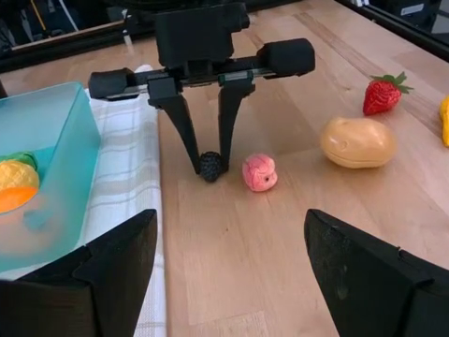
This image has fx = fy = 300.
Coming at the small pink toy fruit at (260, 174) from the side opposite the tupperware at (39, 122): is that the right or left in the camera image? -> Right.
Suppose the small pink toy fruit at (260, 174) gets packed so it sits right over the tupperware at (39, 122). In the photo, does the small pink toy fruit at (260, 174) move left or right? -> Left.
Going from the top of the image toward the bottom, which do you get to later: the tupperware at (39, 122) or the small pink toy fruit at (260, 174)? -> The small pink toy fruit.
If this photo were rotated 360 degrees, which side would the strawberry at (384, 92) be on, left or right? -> Right.
